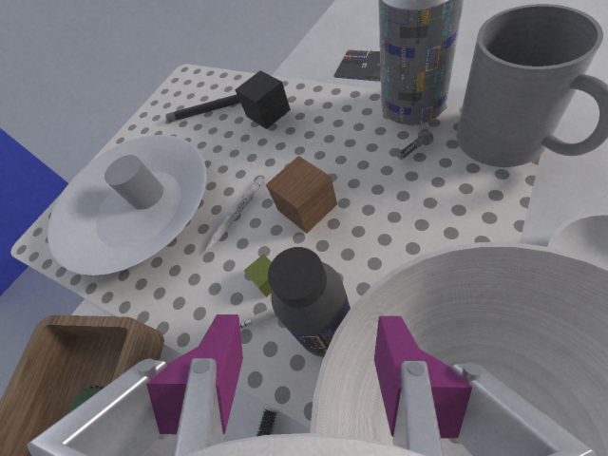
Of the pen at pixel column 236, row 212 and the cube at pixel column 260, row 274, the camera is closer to the cube.
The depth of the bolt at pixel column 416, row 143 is 33.1 centimeters.
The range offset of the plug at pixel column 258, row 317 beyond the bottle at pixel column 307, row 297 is 10.1 centimeters.
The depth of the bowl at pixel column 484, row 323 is 22.9 centimeters.
